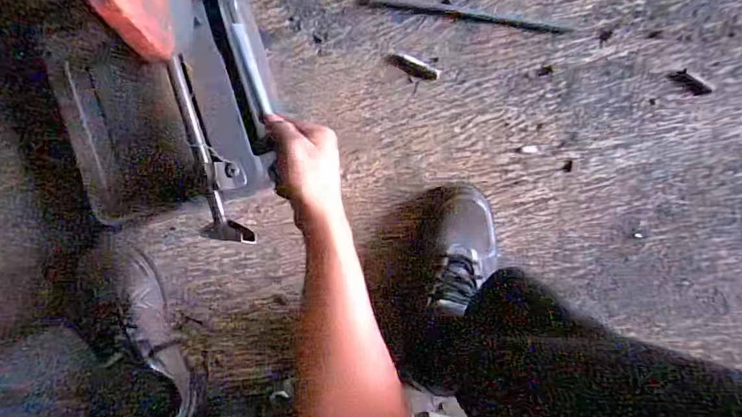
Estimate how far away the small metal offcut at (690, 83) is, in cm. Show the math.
Edge pixels: (675, 71), (709, 94)
Real size ≈ 5.6 cm
Size in pixels = √((709 - 675)² + (94 - 71)²) = 41 px
Focal length ≈ 440 px
Depth = focal length · real size / size in pixels = 440 · 5.6 / 41 = 60.1 cm
